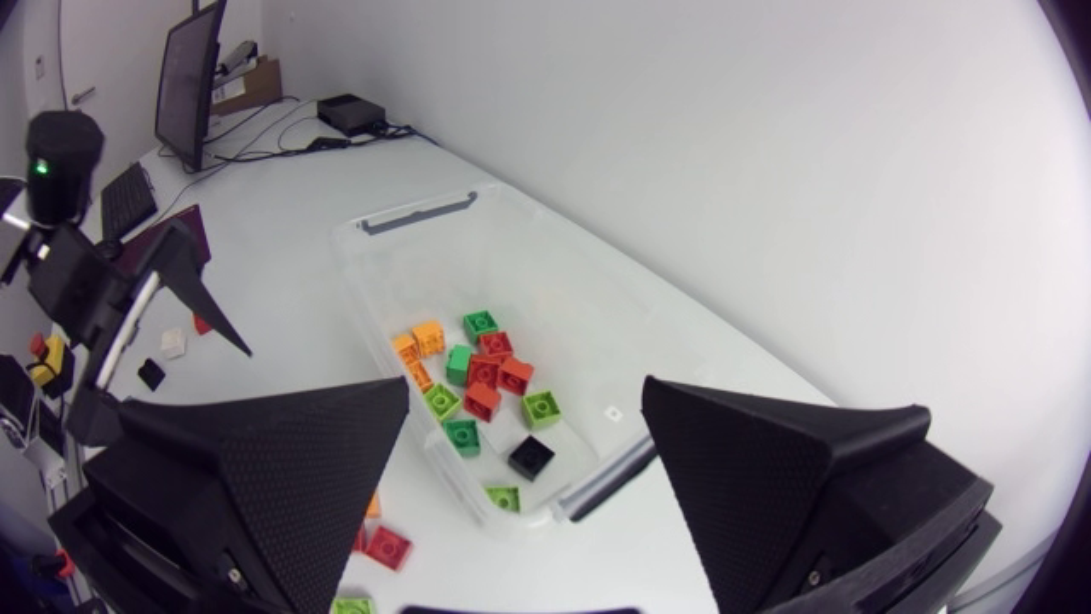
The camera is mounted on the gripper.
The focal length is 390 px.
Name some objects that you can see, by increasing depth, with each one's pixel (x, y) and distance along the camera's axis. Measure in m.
1. red toy brick: [386, 546], 0.253 m
2. green toy brick: [505, 497], 0.299 m
3. clear plastic bin: [592, 323], 0.330 m
4. green toy brick: [464, 435], 0.338 m
5. red toy brick: [481, 399], 0.361 m
6. green toy brick: [442, 401], 0.364 m
7. lime green toy brick: [541, 410], 0.374 m
8. orange toy brick: [483, 369], 0.391 m
9. green toy brick: [459, 359], 0.392 m
10. orange toy brick: [513, 376], 0.393 m
11. orange toy brick: [406, 347], 0.394 m
12. orange toy brick: [428, 336], 0.411 m
13. red toy brick: [498, 343], 0.421 m
14. green toy brick: [479, 323], 0.446 m
15. brown cardboard box: [261, 86], 1.513 m

